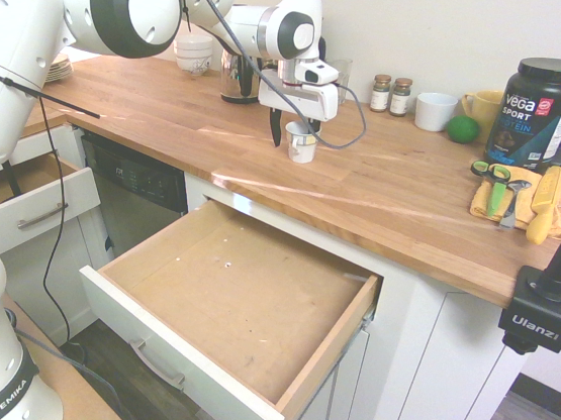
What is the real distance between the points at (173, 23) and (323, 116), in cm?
48.1
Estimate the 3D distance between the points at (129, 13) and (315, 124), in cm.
56.3
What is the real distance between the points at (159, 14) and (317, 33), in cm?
48.7
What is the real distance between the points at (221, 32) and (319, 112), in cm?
26.0
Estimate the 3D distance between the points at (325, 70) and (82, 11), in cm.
53.6
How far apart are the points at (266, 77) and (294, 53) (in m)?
0.172
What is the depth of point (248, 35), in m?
0.746
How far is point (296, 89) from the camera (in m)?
0.862
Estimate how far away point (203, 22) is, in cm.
57.8
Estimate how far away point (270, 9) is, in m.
0.727
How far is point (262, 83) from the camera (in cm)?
92.1
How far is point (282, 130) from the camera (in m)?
0.962
